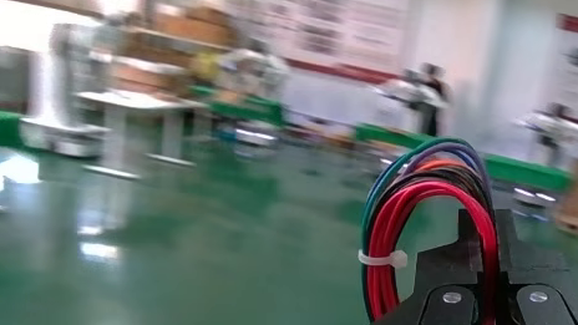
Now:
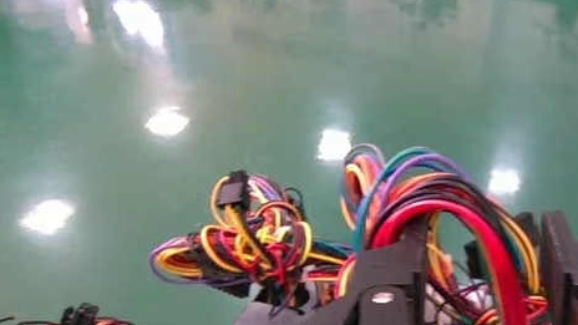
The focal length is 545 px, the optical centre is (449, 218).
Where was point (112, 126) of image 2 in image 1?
out of view
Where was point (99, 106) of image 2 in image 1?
out of view
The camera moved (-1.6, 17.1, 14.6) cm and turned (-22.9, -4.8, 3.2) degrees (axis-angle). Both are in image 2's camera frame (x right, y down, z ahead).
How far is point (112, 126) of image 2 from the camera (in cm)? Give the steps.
Match in image 1: out of view, so can't triangulate
Depth by eye ≈ 212.2 cm
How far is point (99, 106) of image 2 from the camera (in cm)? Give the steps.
Match in image 1: out of view, so can't triangulate
Depth by eye ≈ 221.7 cm
